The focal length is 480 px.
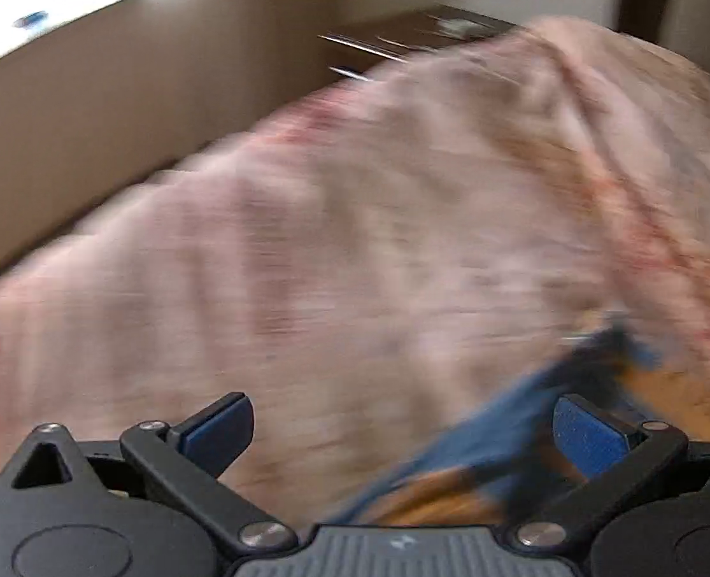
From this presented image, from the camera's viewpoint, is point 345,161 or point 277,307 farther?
point 345,161

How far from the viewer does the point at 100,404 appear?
0.239 meters

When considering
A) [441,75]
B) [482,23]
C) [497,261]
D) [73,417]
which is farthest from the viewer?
[482,23]

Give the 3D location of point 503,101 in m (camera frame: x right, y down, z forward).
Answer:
(0.138, -0.178, 0.408)

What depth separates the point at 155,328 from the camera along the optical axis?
271 mm

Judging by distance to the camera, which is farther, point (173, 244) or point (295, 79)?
point (295, 79)

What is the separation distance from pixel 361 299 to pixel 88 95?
132.4 cm

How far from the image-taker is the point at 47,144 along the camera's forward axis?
115.9 cm

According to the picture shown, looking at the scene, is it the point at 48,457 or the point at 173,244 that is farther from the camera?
the point at 173,244

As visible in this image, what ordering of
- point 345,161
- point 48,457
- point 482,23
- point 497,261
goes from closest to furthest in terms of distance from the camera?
1. point 48,457
2. point 497,261
3. point 345,161
4. point 482,23

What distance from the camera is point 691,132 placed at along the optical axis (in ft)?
1.244

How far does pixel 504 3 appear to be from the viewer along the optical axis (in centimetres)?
94.8

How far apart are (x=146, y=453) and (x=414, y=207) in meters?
0.277

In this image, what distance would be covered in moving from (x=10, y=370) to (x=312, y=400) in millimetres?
207

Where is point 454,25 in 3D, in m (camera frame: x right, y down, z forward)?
(0.215, -0.602, 0.945)

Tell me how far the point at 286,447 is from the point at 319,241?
0.449 ft

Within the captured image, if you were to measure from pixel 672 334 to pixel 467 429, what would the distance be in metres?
0.154

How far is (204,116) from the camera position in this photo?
4.657 feet

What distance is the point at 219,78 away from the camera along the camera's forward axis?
1.311 m

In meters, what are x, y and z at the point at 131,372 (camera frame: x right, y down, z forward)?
(-0.132, 0.049, 0.253)

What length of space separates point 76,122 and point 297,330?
133.3 cm

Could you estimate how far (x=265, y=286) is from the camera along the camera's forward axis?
28.6 cm

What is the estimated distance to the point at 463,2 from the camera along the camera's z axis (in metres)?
1.038
